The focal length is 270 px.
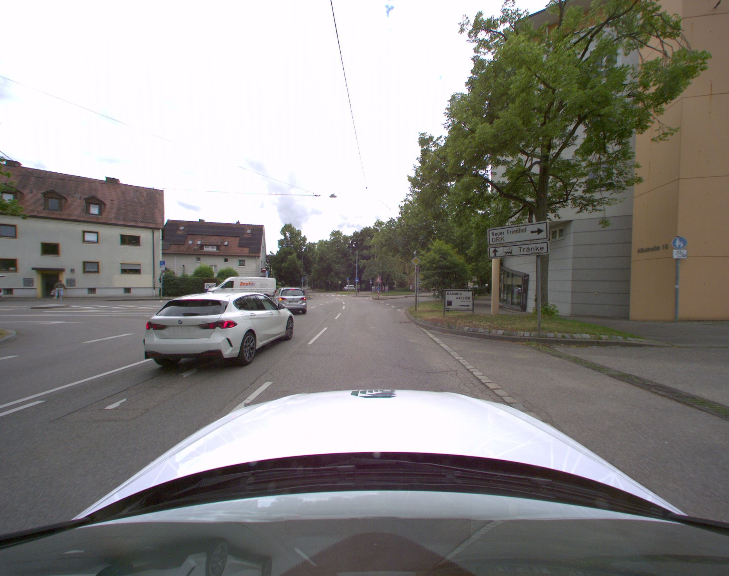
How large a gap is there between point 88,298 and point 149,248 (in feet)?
21.3

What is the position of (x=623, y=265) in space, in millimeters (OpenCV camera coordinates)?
(12178, -994, 13061)

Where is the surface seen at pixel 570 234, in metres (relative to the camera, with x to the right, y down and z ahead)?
(10.46, -2.65, 14.21)

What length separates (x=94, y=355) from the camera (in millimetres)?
6477

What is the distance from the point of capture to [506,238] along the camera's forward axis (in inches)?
301

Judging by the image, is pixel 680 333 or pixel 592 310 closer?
pixel 680 333

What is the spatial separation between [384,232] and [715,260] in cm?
2069

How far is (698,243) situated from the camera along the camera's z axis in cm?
944

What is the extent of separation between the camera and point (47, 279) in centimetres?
2384

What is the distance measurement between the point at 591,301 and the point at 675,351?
9.49m

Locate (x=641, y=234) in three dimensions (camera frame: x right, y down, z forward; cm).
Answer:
(1114, -207, 1118)

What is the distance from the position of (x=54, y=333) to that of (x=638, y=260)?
73.4 feet

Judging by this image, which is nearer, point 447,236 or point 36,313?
point 36,313

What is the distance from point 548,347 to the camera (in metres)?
6.27

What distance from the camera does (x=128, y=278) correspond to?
2674 centimetres

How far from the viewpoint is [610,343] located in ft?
20.5

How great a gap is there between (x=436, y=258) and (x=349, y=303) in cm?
1366

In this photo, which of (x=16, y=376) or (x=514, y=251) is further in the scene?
(x=514, y=251)

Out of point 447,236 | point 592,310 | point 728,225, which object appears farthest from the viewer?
point 447,236

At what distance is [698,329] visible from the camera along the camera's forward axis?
755cm

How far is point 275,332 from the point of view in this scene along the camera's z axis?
705 cm

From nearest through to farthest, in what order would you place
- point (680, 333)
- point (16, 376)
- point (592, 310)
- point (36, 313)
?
point (16, 376) → point (680, 333) → point (592, 310) → point (36, 313)

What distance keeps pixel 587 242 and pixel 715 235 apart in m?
4.52
